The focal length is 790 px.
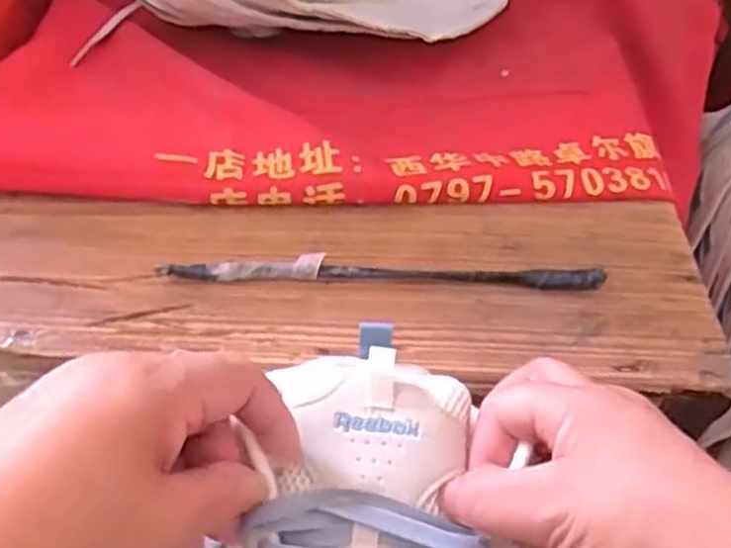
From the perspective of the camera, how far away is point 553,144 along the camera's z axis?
0.484 meters

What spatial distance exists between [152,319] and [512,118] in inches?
10.07

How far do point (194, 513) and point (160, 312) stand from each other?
0.161 meters

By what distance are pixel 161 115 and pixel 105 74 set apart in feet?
0.188

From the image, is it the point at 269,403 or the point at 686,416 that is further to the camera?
the point at 686,416

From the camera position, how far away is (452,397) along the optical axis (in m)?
0.325

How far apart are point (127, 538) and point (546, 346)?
9.29 inches

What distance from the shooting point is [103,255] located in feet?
1.375

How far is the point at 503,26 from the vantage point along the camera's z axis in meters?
0.540

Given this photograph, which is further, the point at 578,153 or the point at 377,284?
the point at 578,153

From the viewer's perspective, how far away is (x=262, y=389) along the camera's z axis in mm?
292

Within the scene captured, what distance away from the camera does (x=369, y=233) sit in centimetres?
43.6

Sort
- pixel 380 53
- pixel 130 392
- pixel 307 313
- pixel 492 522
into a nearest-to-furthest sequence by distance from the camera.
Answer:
1. pixel 130 392
2. pixel 492 522
3. pixel 307 313
4. pixel 380 53

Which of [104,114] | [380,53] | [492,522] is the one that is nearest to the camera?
[492,522]

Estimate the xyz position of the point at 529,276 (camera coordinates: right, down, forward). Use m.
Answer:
(0.087, 0.001, 0.416)

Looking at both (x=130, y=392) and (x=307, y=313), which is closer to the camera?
(x=130, y=392)

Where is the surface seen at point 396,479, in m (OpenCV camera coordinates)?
(0.012, 0.080, 0.308)

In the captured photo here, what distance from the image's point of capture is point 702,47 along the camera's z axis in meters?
0.584

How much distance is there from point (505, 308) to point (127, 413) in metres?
0.225

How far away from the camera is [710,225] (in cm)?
63.4

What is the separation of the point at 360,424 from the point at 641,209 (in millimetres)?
235

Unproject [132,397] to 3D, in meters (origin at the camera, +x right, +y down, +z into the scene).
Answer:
(-0.072, 0.038, 0.244)

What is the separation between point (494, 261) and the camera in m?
0.425
